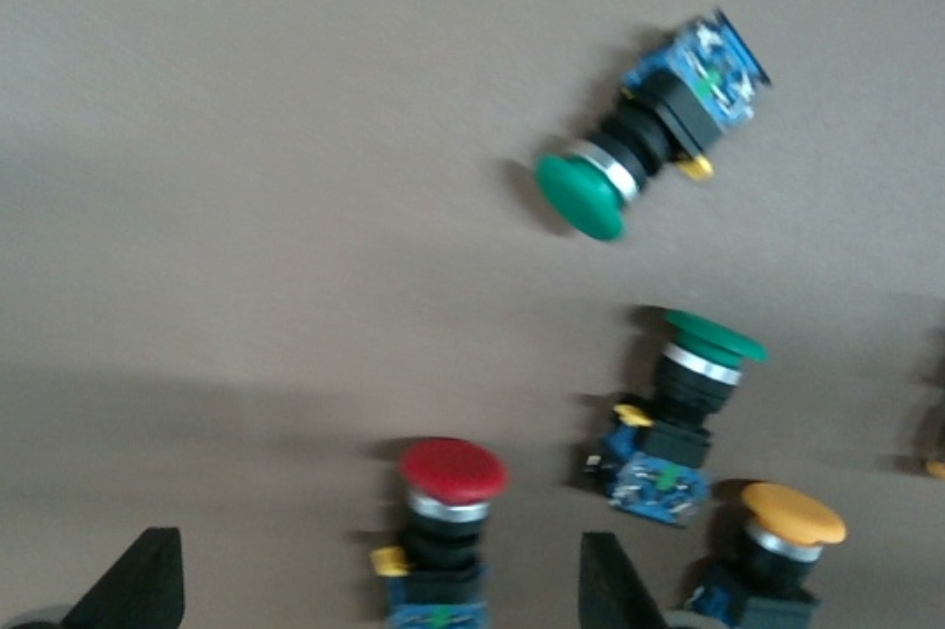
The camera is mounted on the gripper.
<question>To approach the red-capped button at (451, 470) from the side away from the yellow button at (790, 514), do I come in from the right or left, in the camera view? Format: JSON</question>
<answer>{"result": "left"}</answer>
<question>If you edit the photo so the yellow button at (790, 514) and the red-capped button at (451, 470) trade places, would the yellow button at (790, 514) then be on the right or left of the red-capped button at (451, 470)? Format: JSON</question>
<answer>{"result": "left"}</answer>
